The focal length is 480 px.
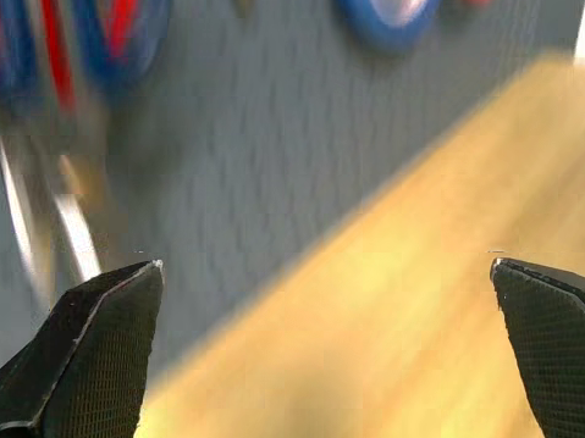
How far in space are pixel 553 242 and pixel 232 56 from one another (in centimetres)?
27.7

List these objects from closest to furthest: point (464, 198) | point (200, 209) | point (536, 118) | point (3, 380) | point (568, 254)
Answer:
point (3, 380) < point (200, 209) < point (568, 254) < point (464, 198) < point (536, 118)

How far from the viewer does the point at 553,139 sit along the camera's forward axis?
0.466 m

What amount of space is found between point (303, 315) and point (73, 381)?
29.3cm

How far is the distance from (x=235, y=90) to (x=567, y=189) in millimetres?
302

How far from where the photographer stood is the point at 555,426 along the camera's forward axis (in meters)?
0.082

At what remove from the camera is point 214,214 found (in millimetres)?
317

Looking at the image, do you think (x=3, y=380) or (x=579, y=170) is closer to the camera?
(x=3, y=380)

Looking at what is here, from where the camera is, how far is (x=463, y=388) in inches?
11.39

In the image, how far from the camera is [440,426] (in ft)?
0.897

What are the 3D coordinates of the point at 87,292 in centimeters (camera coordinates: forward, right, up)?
(7.7, -3.3, -1.2)

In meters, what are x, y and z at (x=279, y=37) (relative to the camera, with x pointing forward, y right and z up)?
(0.289, -0.008, 0.109)

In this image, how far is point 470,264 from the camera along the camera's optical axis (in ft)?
1.193

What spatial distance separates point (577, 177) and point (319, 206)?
0.231 meters

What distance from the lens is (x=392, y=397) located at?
0.957 feet

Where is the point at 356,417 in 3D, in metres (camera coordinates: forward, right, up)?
(0.285, 0.038, -0.120)

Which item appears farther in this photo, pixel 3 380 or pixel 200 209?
pixel 200 209

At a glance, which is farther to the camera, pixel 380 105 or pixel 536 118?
pixel 536 118

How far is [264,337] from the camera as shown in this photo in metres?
0.339

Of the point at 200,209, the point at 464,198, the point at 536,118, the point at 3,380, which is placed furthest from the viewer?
the point at 536,118

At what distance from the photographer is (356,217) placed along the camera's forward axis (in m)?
0.417

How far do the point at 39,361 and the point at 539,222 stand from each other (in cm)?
40.0

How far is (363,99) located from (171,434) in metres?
0.277
